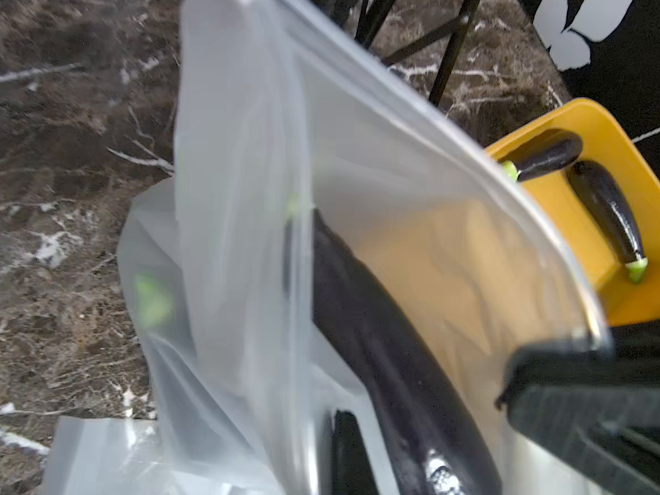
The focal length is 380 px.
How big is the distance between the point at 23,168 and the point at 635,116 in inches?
31.93

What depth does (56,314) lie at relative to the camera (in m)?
0.31

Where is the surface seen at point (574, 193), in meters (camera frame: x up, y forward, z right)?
(0.072, 0.529, 0.341)

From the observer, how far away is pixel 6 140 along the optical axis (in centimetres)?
32.5

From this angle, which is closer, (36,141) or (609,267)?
(36,141)

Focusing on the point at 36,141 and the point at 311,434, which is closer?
the point at 311,434

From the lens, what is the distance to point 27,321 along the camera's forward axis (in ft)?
0.99

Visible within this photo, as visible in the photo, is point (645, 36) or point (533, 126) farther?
point (645, 36)

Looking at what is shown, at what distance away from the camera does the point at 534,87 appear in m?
0.57

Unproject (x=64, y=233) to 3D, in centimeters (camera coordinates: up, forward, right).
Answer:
(1.3, 32.3, -22.8)

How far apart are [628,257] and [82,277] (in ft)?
2.06

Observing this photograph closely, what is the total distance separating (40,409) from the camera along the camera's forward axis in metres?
0.29

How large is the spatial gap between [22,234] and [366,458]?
0.35 meters

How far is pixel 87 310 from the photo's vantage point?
0.32 metres

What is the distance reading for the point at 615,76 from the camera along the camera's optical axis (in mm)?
600

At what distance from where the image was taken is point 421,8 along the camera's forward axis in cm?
53.6

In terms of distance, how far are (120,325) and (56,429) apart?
0.255 feet

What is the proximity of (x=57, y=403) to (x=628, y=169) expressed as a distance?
0.66 m

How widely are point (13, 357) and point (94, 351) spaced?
0.05 m

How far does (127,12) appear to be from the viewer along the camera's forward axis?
38.8 centimetres

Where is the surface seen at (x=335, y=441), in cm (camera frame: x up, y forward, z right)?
(-3.8, 8.5, 0.1)

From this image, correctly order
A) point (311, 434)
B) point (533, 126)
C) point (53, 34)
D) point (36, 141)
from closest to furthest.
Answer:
point (311, 434)
point (36, 141)
point (53, 34)
point (533, 126)

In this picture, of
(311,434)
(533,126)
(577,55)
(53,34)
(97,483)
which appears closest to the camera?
(311,434)
